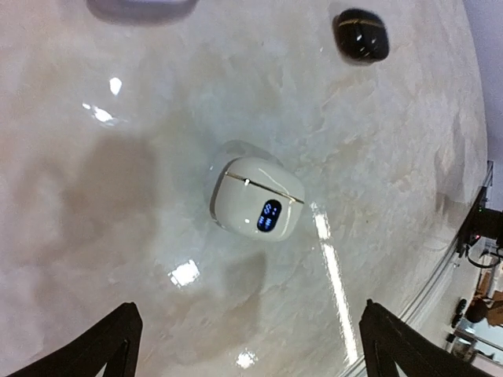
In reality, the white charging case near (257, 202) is 5.2 centimetres wide.
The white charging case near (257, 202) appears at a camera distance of 14.3 centimetres.
